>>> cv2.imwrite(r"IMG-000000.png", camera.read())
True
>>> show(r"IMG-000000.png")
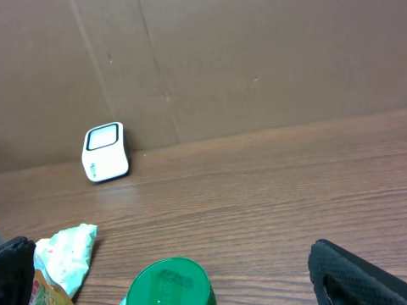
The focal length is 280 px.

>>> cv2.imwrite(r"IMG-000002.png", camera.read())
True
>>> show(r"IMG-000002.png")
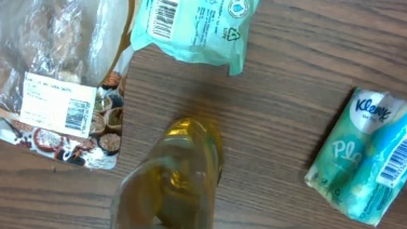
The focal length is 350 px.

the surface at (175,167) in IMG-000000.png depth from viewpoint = 55.2 centimetres
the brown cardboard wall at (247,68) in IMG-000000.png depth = 56.6 centimetres
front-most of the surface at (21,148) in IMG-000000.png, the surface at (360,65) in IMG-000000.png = The surface at (360,65) in IMG-000000.png
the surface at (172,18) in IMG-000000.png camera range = 53.4 centimetres
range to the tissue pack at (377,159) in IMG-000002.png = 20.5 centimetres
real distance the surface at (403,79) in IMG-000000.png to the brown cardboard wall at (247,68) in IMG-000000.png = 28.9 centimetres
